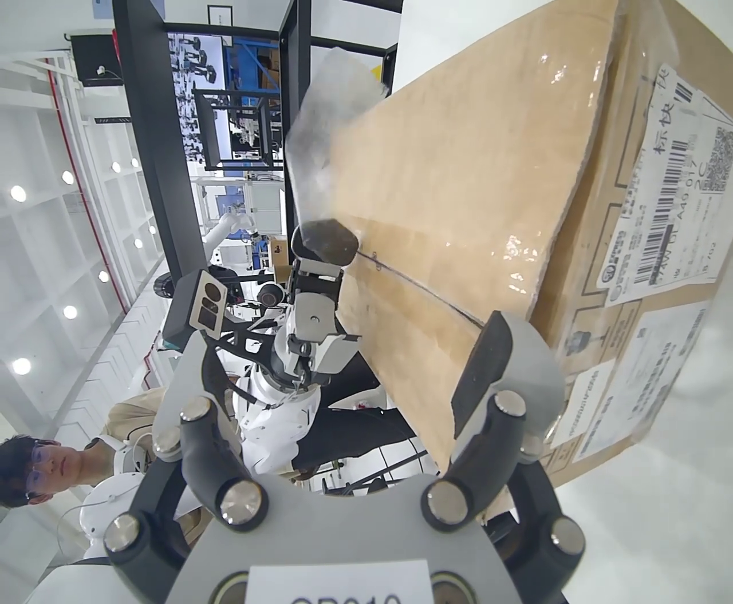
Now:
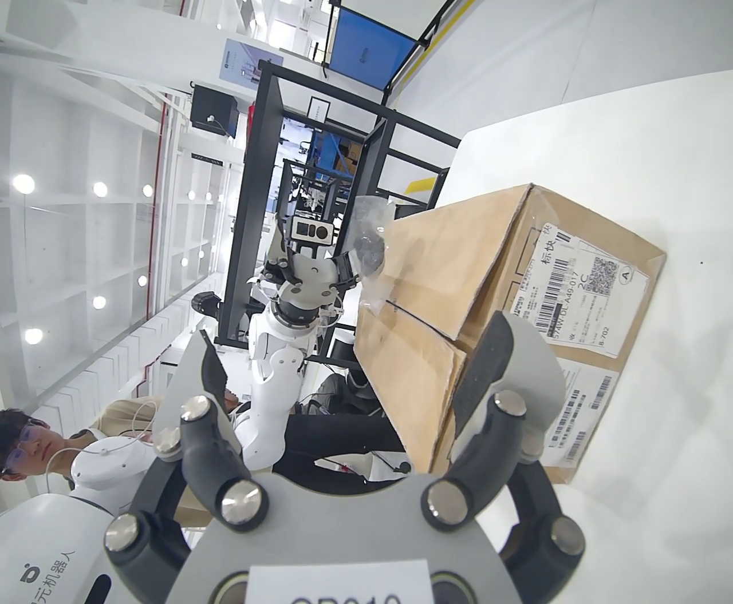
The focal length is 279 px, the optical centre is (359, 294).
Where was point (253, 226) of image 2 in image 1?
[174, 186]
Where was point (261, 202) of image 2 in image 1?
[175, 152]
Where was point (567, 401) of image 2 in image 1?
[656, 363]
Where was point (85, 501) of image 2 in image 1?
[97, 563]
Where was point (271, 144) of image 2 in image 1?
[161, 73]
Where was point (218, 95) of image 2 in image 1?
[99, 39]
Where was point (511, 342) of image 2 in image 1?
on the gripper
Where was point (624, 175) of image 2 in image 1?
out of view
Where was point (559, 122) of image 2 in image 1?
out of view
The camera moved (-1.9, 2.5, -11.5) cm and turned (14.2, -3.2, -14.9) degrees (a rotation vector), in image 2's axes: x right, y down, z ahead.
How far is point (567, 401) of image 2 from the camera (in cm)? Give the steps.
Match in image 1: (656, 363)
Lens distortion: too large to triangulate
Depth ≈ 23.9 cm
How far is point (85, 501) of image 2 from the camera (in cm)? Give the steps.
Match in image 1: (97, 563)
Lens distortion: too large to triangulate
Depth ≈ 37.7 cm
